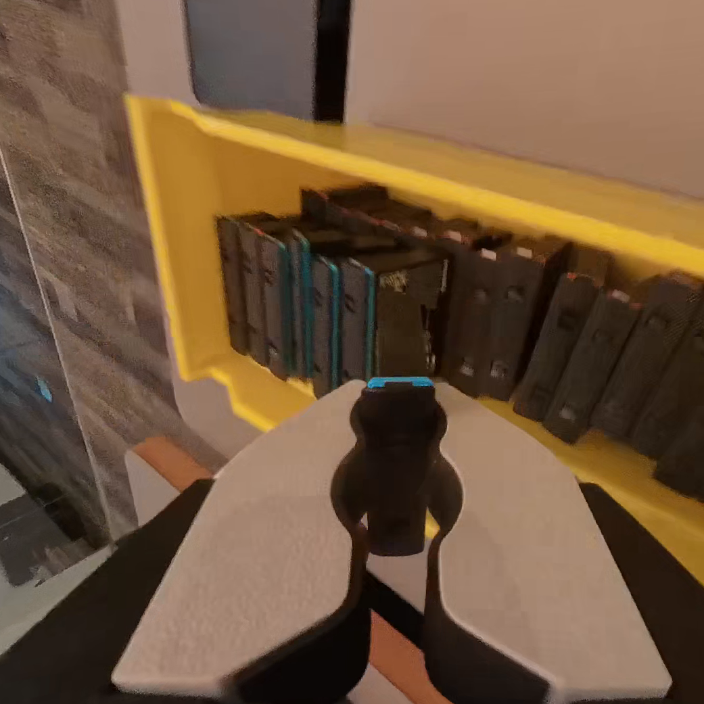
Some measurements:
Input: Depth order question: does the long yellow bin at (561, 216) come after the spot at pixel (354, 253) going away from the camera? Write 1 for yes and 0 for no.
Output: 0
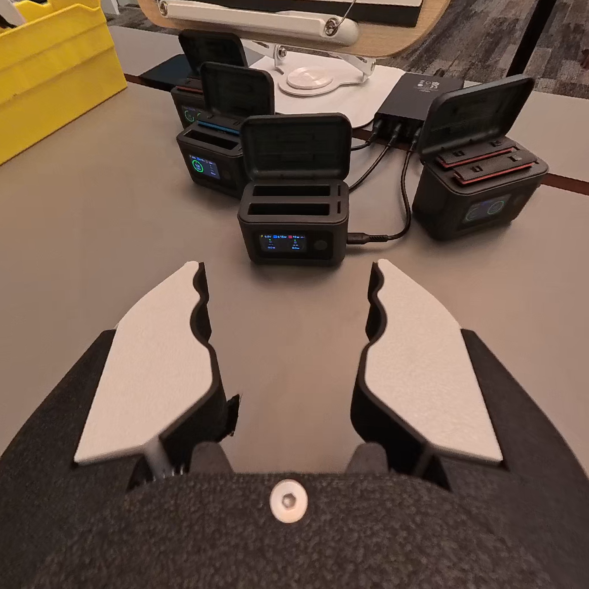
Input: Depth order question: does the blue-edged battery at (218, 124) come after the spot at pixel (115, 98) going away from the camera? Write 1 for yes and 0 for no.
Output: 0
